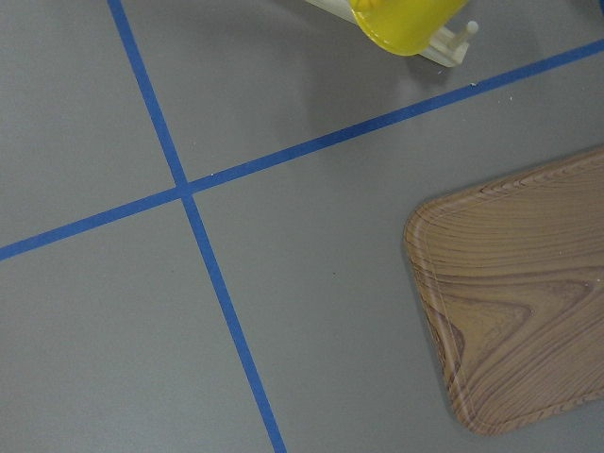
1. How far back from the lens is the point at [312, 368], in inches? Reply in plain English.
The range from the camera to the point at [312, 368] is 15.2 in.
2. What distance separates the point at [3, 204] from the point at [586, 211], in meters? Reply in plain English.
The vector from the point at [3, 204] to the point at [586, 211] has a length of 0.494 m.
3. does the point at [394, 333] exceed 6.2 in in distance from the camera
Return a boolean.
true
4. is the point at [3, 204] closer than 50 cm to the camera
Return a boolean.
true
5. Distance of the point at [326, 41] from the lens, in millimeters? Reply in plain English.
The point at [326, 41] lies at roughly 369 mm from the camera.
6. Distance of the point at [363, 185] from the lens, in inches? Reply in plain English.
The point at [363, 185] has a depth from the camera of 14.9 in.
